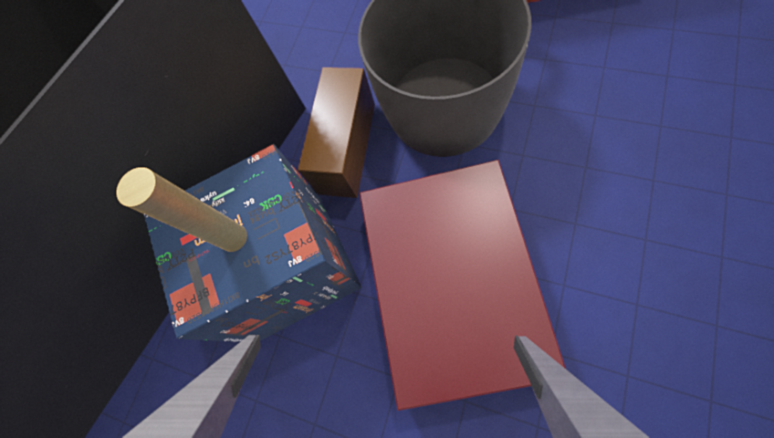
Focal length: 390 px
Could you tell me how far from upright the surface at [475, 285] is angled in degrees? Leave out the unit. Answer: 90
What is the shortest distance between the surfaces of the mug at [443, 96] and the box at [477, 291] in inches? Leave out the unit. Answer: 0.8
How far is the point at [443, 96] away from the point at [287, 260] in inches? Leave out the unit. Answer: 6.5
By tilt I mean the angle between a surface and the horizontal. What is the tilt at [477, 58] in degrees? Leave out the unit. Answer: 79
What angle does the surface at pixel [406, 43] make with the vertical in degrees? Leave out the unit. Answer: 6
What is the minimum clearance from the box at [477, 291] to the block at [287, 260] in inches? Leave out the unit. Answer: 0.5
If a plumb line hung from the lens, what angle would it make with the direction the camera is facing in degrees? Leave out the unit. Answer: 21
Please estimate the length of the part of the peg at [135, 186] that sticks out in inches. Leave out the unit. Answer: 2.4
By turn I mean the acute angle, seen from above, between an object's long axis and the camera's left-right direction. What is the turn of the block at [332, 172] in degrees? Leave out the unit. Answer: 81
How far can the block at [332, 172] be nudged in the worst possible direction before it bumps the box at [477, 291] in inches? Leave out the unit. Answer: 0.5
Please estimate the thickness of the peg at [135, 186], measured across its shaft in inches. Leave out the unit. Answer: 0.5
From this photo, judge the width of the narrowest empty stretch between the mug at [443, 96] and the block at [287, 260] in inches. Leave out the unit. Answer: 2.5
